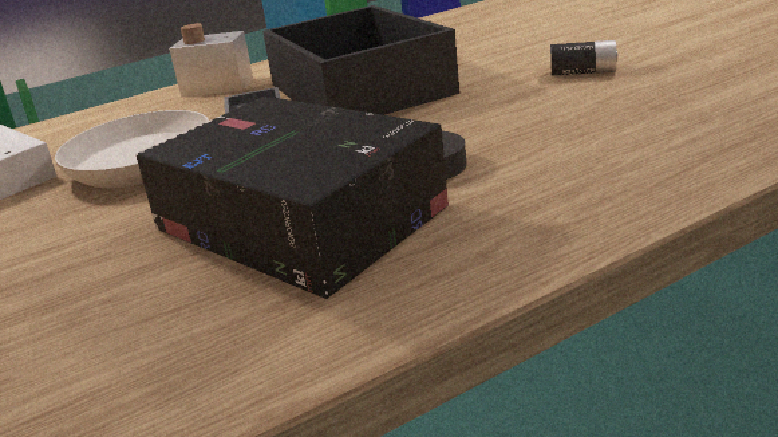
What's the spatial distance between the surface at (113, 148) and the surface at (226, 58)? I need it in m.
0.153
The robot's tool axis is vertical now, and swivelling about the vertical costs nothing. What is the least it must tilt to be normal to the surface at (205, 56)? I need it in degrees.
90
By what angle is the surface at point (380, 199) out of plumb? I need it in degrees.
0
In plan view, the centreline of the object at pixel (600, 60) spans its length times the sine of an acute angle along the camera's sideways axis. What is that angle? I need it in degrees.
76
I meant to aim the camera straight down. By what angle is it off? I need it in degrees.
61
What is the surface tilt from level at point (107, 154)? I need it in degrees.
1
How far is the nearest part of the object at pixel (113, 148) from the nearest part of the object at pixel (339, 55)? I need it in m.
0.086
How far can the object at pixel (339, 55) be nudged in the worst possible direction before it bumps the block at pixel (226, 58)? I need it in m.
0.028
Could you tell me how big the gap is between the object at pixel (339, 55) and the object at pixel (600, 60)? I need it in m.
0.076
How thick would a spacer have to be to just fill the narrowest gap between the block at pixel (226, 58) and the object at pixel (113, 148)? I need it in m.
0.102
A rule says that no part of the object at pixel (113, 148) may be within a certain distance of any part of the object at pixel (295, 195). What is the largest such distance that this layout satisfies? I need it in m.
0.049
